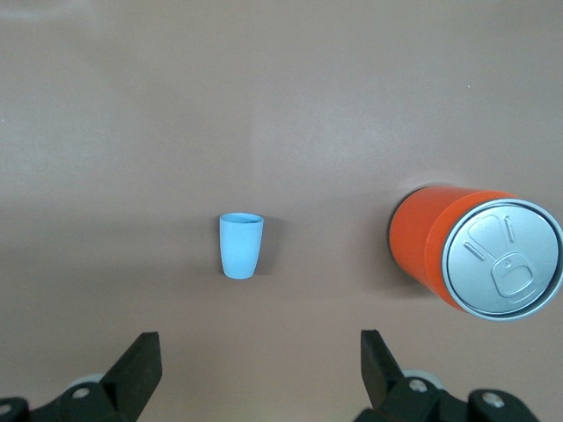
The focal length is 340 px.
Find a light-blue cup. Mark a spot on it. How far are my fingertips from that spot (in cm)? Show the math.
Where the fingertips would meet: at (261, 336), depth ≈ 16.4 cm
Light-blue cup: at (239, 228), depth ≈ 57.3 cm
Forward = object depth − fingertip depth = 57.3 − 16.4 = 40.9 cm
Right of the fingertips ≈ -6.3 cm
Down from the fingertips ≈ -3.3 cm
Distance = √(forward² + right² + down²) = √(40.9² + (-6.3)² + (-3.3)²) = 41.5 cm
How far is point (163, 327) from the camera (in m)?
0.657
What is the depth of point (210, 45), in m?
0.586
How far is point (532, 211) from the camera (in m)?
0.449
